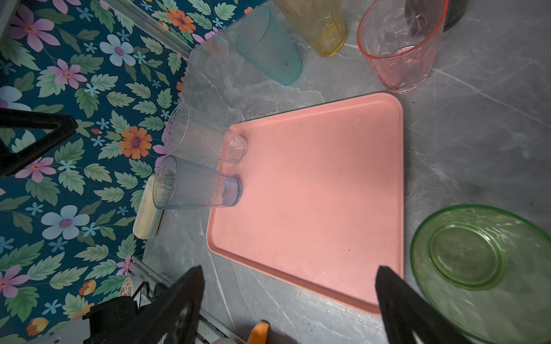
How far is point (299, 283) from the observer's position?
293 millimetres

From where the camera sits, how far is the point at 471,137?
0.22 meters

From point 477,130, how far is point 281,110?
0.29 m

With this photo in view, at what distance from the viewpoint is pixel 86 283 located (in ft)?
1.93

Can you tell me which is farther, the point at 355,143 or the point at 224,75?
the point at 224,75

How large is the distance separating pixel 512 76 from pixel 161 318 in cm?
35.0

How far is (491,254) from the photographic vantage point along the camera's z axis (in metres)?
0.19

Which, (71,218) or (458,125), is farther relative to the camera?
(71,218)

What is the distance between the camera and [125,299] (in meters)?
0.39

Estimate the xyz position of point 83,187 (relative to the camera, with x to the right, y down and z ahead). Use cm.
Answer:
(-59.3, 5.5, 57.0)

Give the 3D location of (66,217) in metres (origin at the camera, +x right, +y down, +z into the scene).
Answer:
(-0.617, 0.133, 0.548)

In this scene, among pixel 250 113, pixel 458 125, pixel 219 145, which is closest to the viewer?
pixel 458 125

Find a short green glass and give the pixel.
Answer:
(480, 268)

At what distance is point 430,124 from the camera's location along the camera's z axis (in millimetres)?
242

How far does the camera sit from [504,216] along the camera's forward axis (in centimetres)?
14.0

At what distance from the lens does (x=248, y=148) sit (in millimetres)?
430

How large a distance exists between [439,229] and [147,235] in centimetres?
69.0

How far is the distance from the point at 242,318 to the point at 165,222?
379 millimetres
